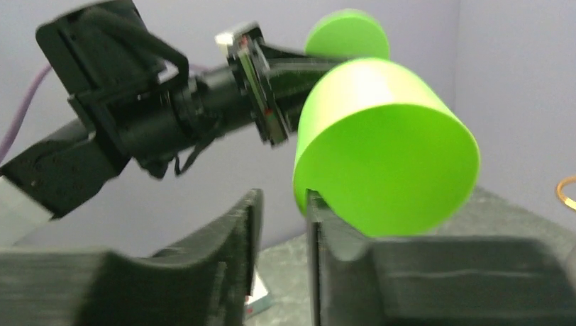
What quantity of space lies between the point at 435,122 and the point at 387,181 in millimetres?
33

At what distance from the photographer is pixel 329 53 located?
25.5 cm

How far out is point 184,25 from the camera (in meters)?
0.526

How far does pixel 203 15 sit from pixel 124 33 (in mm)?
355

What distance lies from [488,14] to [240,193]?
26.61 inches

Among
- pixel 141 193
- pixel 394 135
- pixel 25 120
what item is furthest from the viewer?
pixel 141 193

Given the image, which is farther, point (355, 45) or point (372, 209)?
point (355, 45)

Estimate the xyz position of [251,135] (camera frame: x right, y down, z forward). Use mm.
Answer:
(-75, -58, 635)

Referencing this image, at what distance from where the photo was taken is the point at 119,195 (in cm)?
58.4

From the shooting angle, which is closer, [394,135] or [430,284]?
[430,284]

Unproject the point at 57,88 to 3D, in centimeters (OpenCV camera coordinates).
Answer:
(-36.9, -11.9, 49.5)

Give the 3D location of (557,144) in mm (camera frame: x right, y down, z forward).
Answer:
(549, -37, 604)

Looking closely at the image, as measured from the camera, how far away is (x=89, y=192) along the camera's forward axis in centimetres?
25.2

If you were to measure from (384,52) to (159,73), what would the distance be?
185mm

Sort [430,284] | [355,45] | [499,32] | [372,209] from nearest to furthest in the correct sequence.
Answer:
[430,284] → [372,209] → [355,45] → [499,32]

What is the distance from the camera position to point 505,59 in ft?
2.145

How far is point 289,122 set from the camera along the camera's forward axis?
23.7 cm

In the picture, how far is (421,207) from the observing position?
14.2 cm

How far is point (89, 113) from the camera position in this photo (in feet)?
0.773

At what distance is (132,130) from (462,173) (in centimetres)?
23.1

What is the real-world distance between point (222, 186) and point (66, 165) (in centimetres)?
42.1

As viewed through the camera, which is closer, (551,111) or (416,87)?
(416,87)

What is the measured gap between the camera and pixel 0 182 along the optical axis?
0.234 metres
